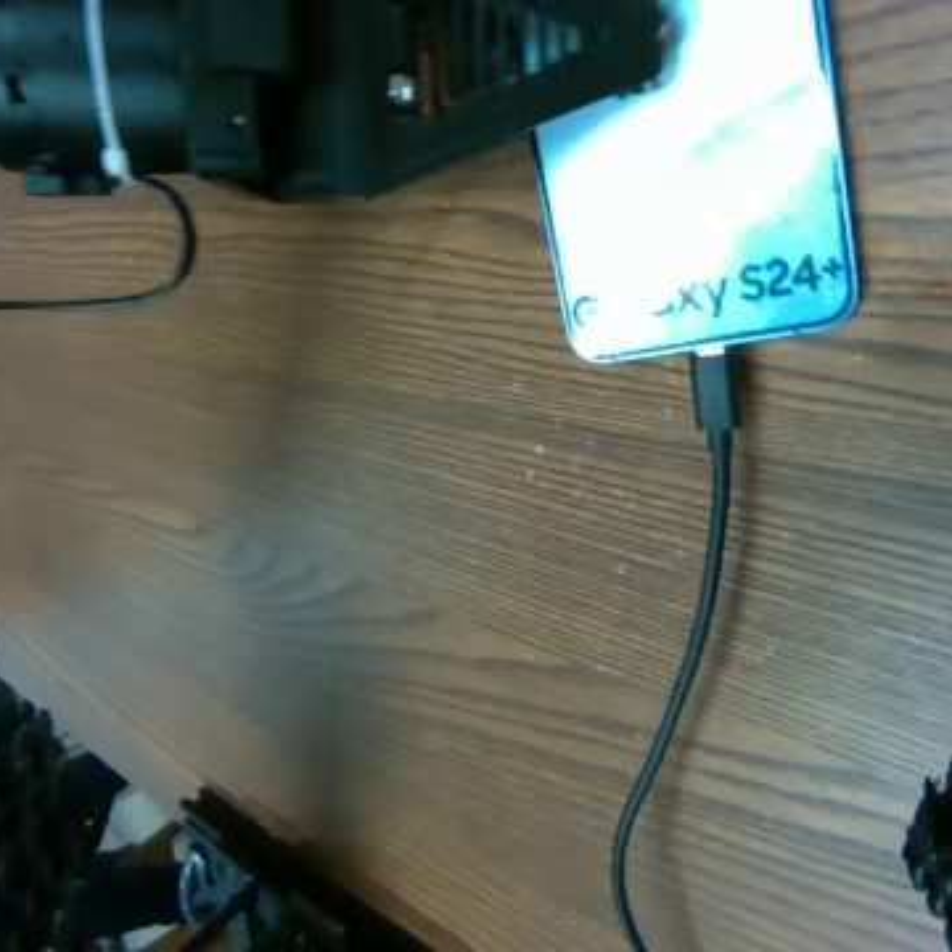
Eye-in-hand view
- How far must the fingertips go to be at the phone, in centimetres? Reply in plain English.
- The straight-line distance between the gripper tips and the phone is 17.1 cm.
